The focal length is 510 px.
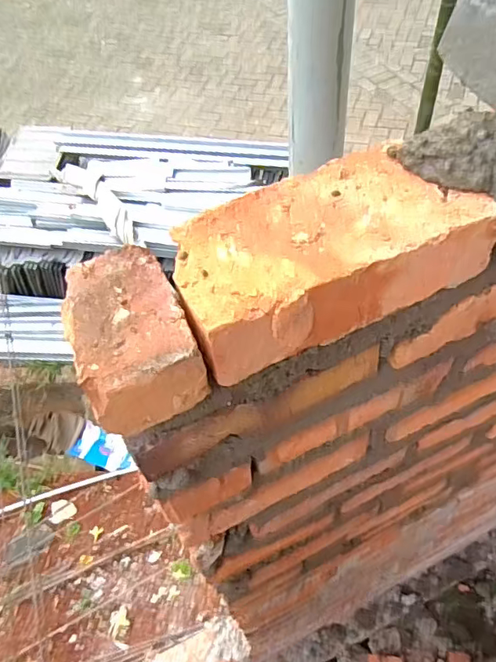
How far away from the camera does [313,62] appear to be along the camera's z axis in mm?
1731

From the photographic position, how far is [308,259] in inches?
9.24

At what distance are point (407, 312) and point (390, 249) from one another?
0.051 meters

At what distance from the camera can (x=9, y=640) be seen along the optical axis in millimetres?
1662

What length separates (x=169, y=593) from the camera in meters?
1.767

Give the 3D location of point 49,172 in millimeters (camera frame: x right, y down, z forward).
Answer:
(-966, -769, 2436)

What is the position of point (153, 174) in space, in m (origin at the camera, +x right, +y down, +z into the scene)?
(-0.446, -0.741, 2.373)

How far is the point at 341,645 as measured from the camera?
1189 millimetres

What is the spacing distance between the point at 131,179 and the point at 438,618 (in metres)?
2.042

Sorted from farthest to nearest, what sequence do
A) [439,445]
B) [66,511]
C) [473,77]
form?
[66,511], [439,445], [473,77]

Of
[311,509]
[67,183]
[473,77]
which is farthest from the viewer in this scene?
[67,183]

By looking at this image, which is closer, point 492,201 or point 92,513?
point 492,201

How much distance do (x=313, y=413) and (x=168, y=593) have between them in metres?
1.710

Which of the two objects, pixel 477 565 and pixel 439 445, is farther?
pixel 477 565

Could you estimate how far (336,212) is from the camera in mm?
254

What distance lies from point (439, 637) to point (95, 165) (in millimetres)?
2271

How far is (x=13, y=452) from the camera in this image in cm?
225.4

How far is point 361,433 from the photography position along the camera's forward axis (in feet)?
1.248

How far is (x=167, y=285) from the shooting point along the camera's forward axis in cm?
23.4

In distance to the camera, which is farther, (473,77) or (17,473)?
(17,473)

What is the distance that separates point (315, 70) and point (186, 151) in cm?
95.7

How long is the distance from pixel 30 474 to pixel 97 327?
2237mm

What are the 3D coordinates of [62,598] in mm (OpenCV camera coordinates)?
(-635, 914, 1768)
